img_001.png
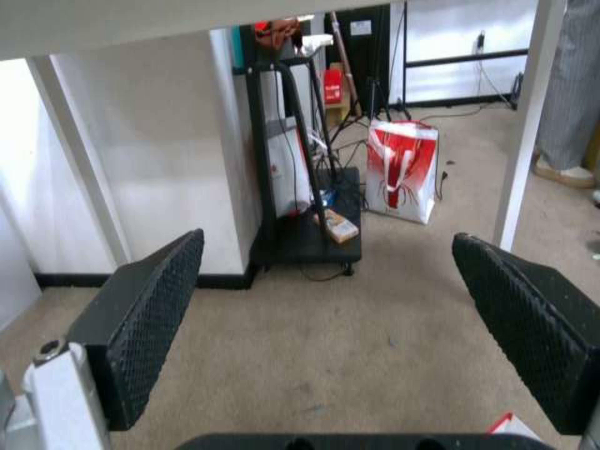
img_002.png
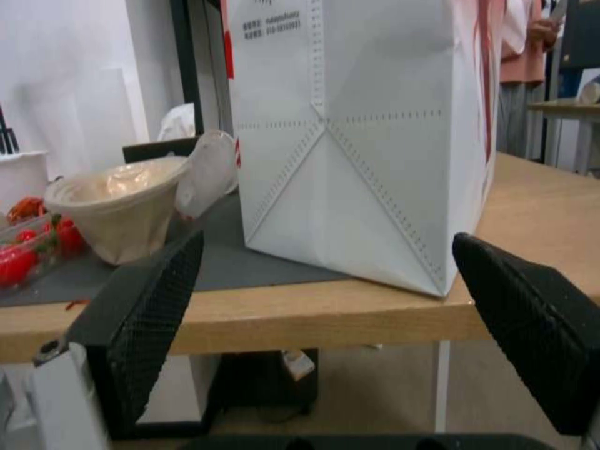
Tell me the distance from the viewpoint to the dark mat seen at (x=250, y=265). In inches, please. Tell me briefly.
10.7 inches, roughly.
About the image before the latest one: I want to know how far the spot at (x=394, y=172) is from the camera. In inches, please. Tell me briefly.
It's 49.5 inches away.
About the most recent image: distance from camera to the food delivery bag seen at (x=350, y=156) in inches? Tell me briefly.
Looks like 8.7 inches.
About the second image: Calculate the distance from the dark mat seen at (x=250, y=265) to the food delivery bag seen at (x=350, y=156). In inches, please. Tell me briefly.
Looks like 4.5 inches.
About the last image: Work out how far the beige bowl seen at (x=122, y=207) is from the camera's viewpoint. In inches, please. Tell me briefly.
Approximately 10.4 inches.
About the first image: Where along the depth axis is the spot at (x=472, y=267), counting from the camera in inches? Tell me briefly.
The spot at (x=472, y=267) sits about 4.2 inches away.
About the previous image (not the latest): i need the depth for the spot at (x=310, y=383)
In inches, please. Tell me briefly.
The spot at (x=310, y=383) sits about 31.2 inches away.
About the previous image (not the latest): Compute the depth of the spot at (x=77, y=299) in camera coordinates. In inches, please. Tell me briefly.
Close to 45.8 inches.
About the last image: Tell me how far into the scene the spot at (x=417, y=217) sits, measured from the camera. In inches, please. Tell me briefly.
Approximately 7.7 inches.
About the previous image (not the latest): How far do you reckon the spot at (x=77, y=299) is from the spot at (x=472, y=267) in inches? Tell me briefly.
55.8 inches or so.
